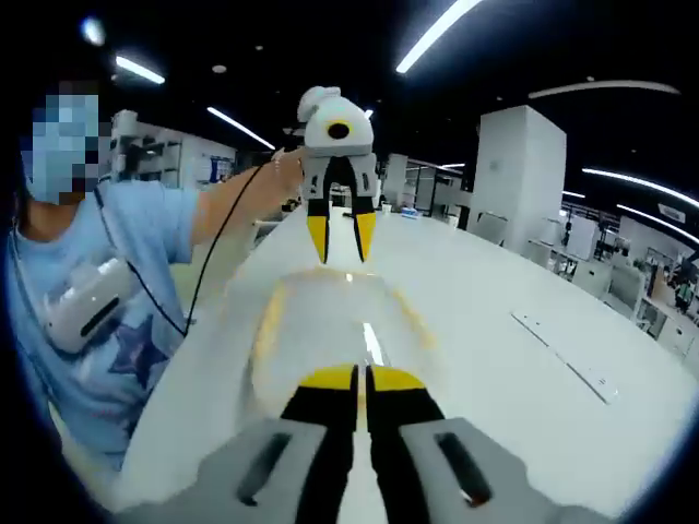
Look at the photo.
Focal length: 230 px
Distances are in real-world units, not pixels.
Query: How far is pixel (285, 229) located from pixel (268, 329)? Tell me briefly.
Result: That's roughly 68.5 centimetres.
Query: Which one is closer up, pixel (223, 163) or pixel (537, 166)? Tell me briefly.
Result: Pretty sure it's pixel (537, 166).
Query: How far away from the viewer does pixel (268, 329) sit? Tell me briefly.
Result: Depth: 29.5 centimetres.
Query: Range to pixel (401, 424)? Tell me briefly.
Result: Somewhere near 6.2 centimetres.
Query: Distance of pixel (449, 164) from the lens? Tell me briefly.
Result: The depth is 482.7 centimetres.
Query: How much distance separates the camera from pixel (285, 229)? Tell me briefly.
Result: Around 91.0 centimetres.
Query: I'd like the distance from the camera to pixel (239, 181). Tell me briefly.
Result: Estimated at 37.6 centimetres.
